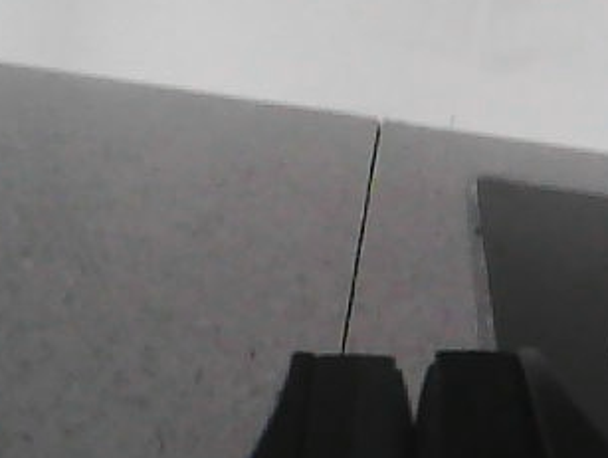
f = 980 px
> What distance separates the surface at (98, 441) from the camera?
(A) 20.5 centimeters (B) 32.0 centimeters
B
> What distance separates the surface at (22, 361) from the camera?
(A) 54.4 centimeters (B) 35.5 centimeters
B
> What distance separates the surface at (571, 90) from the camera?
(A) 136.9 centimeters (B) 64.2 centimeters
B
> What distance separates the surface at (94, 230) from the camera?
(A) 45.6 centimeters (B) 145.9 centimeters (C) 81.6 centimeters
A
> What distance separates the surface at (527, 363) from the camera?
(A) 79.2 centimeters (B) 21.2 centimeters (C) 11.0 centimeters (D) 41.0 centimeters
C
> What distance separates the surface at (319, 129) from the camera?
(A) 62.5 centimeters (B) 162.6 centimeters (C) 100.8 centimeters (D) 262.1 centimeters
A
